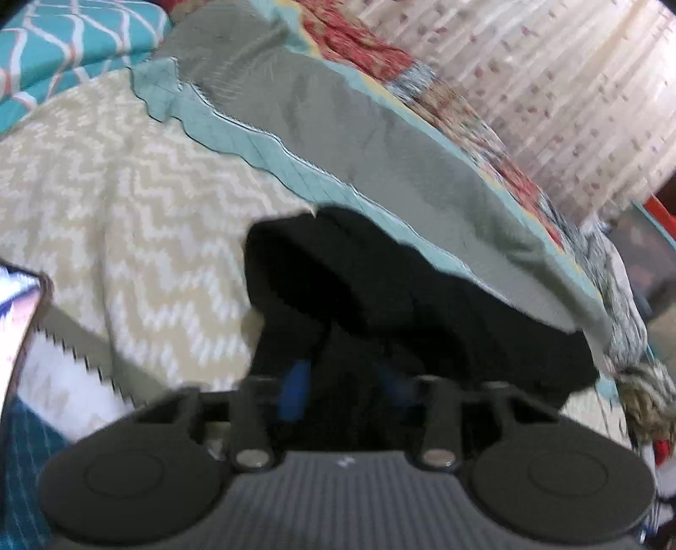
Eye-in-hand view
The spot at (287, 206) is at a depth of 0.322 m.
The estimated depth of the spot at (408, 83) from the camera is 0.750 m.
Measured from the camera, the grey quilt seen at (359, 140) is 0.501 m away.
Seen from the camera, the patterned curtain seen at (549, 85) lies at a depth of 0.866 m.
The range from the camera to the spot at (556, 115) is 0.947 m.
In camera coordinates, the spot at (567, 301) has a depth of 0.670 m.
